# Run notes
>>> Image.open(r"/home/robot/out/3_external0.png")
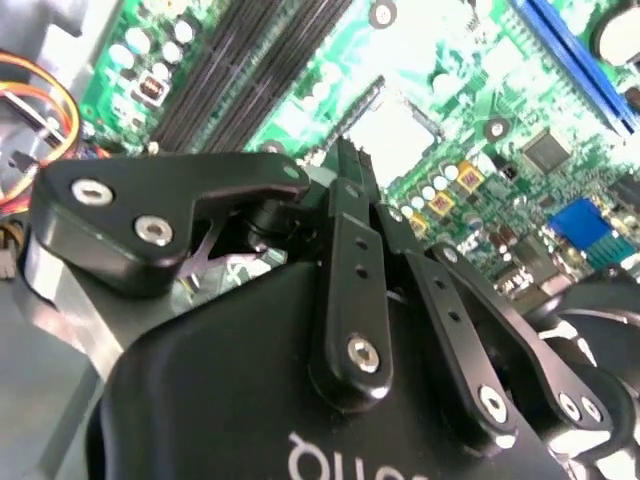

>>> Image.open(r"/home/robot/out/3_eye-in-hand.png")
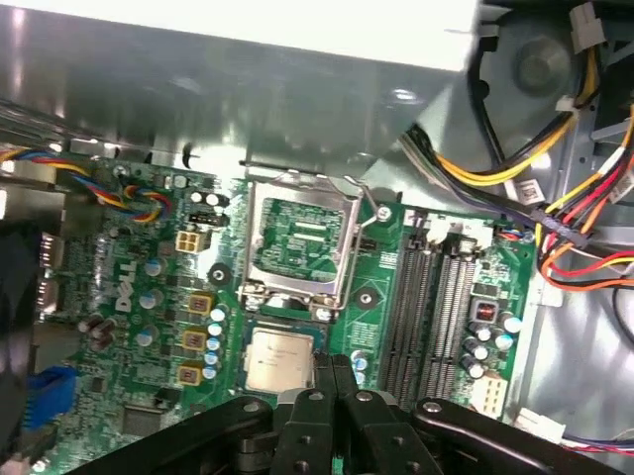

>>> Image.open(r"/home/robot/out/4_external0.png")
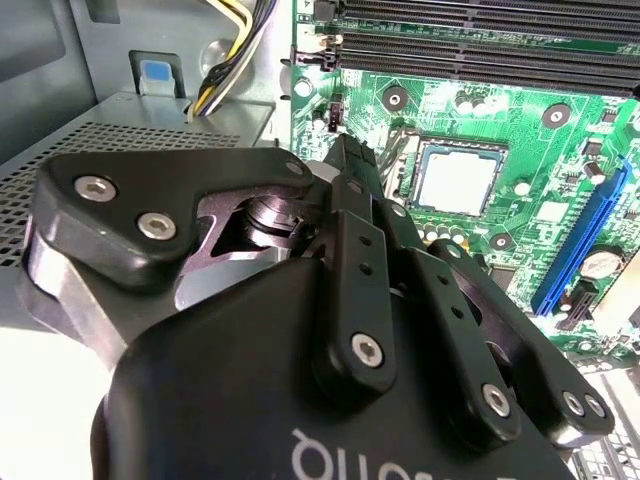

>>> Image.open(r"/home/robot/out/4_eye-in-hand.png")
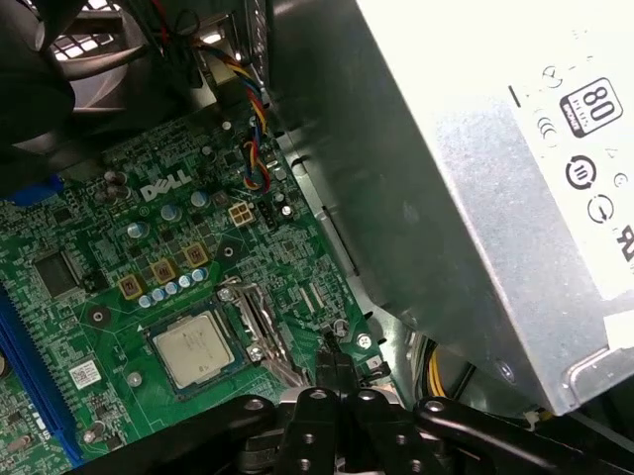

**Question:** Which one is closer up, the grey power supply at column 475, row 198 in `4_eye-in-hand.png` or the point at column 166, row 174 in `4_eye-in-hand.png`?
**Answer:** the grey power supply at column 475, row 198 in `4_eye-in-hand.png`

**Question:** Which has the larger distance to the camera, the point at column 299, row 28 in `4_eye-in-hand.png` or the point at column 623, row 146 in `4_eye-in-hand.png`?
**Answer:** the point at column 299, row 28 in `4_eye-in-hand.png`

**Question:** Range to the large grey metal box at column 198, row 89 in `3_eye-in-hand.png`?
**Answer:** 8.2 cm

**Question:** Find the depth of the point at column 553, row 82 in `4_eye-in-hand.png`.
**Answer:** 7.6 cm

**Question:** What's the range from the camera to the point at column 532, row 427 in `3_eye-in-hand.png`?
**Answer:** 20.1 cm

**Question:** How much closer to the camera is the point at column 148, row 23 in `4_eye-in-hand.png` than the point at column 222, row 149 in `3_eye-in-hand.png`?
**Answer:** 6.8 cm

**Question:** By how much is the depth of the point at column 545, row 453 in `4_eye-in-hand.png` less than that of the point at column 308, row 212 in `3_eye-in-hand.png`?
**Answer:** 11.2 cm

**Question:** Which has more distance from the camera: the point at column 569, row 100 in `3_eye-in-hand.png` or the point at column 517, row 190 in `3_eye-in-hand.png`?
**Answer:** the point at column 517, row 190 in `3_eye-in-hand.png`

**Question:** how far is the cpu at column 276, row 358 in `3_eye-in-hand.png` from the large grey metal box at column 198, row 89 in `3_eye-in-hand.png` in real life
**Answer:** 14.3 cm

